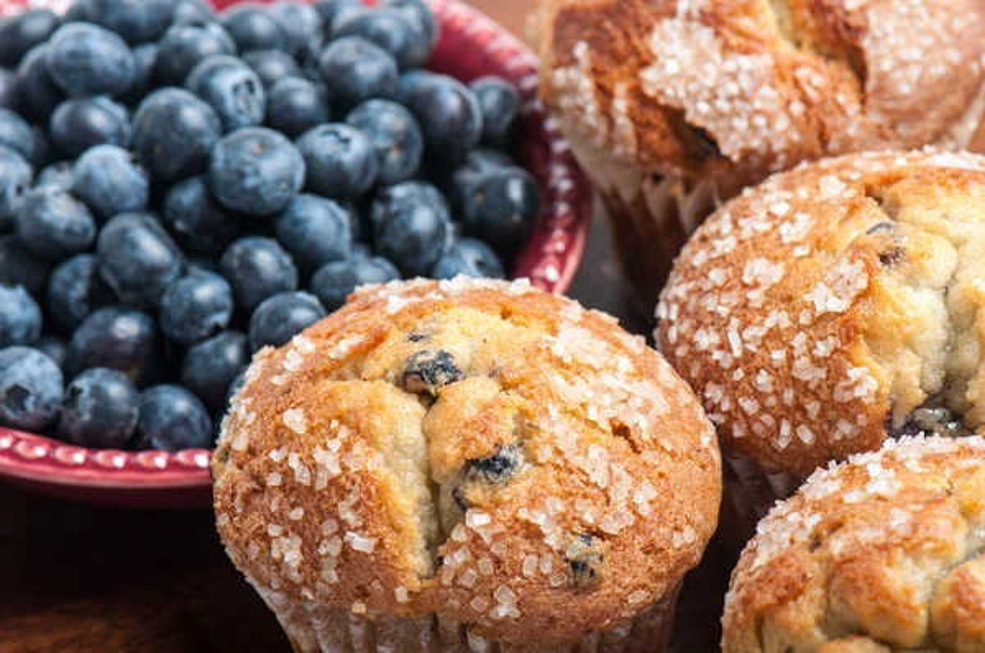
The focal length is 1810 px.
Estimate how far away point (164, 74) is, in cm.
32.6
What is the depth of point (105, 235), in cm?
30.3
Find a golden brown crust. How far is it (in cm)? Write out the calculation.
Location: (460, 452)
Endpoints: (219, 447), (716, 481)
Apparent span = √((716 - 219)² + (481 - 447)²) = 498 px
Real span ≈ 6.9 cm
Depth = focal length × real span / apparent span = 1810 × 6.9 / 498 = 25.1 cm
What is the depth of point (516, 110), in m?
0.346
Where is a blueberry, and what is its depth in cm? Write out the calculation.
Location: (138, 258)
Endpoints: (119, 215), (158, 304)
Apparent span = √((158 - 119)² + (304 - 215)²) = 97 px
Real span ≈ 1.6 cm
Depth = focal length × real span / apparent span = 1810 × 1.6 / 97 = 29.9 cm
